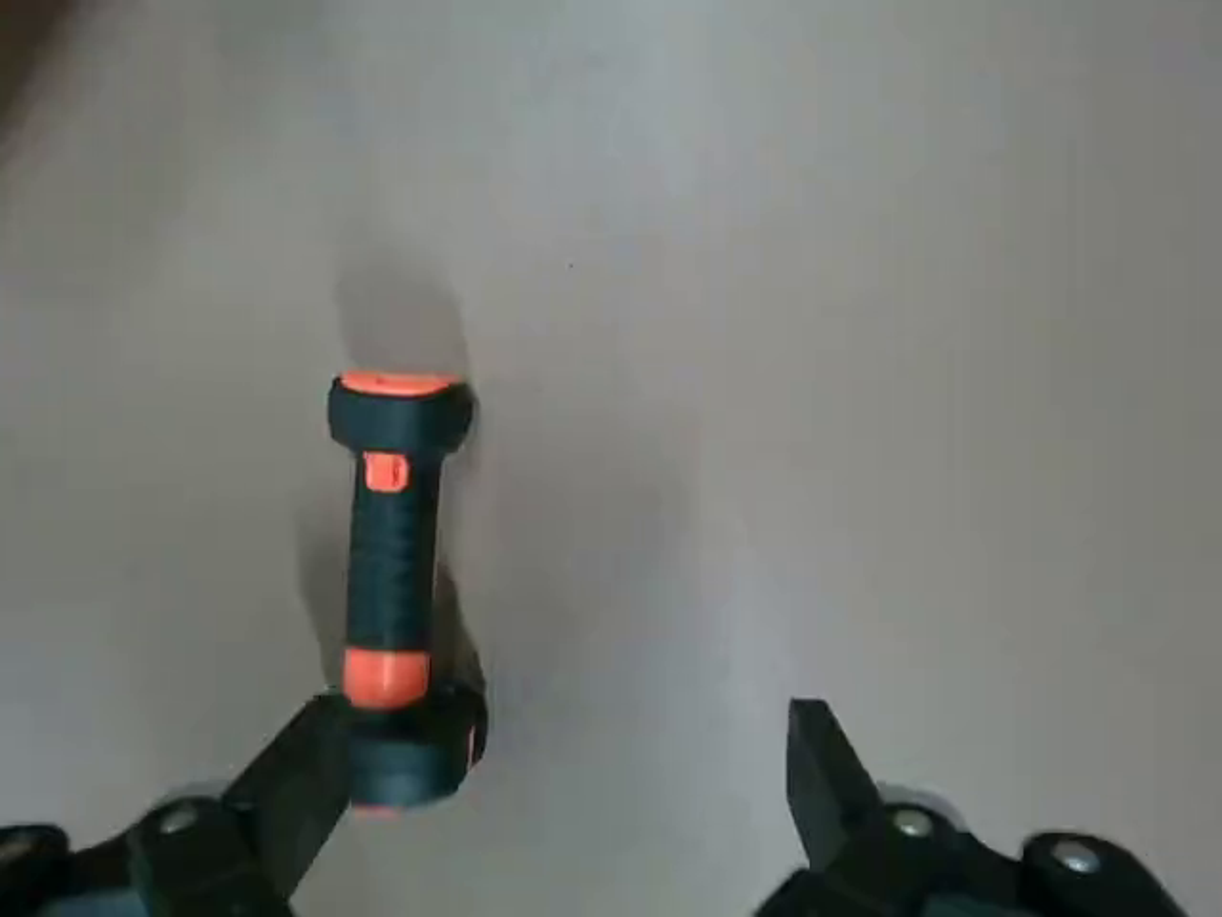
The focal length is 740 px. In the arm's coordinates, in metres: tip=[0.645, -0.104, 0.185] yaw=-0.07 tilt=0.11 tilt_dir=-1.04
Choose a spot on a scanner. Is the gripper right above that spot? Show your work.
Scanner: at (392, 572)
Going straight down, the gripper lands at: (577, 494)
Error right in the image ≈ -0.069 m
Error up in the image ≈ -0.013 m
Image right, in the arm's axes = (cos(yaw), sin(yaw)) = (cos(-0.07), sin(-0.07)) = (0.998, -0.070)
Image up, in the arm's axes = (-sin(yaw), cos(yaw)) = (0.070, 0.998)
Move = error right × image right + error up × image up = -0.069 × (0.998, -0.070) + (-0.013) × (0.070, 0.998) = (-0.070, -0.008) m
Goal = tip + move = (0.645, -0.104) + (-0.070, -0.008) = (0.575, -0.112) m
Distance to move = √((-0.070)² + (-0.008)²) = 0.070 m
Lined up (within 0.02 m)? 0.070 ≥ 0.02, so no
